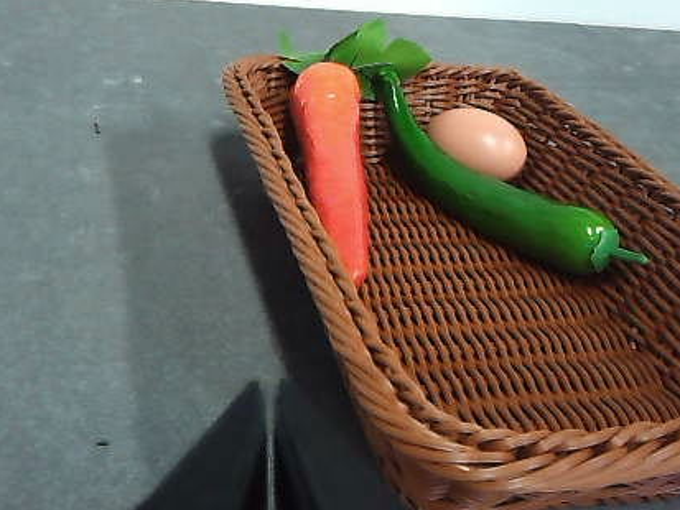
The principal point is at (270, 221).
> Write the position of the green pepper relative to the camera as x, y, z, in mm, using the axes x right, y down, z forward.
(138, 8, 350)
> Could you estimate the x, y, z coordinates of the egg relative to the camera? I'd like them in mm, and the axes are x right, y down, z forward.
(115, -47, 418)
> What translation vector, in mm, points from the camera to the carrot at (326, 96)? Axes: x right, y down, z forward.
(29, -66, 393)
